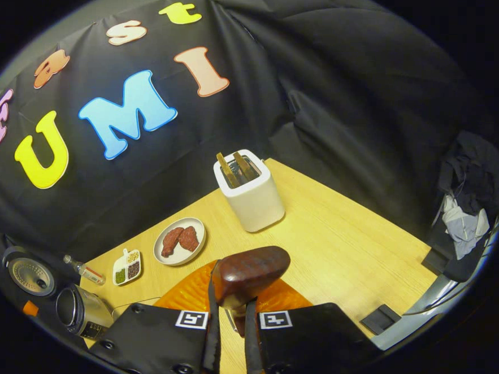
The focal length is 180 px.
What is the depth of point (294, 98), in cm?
75.9
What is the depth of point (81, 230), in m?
0.630
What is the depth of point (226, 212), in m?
0.585
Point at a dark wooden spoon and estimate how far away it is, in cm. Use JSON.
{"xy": [248, 269], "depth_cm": 6.9}
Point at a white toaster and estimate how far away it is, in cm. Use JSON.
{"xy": [249, 196], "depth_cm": 38.8}
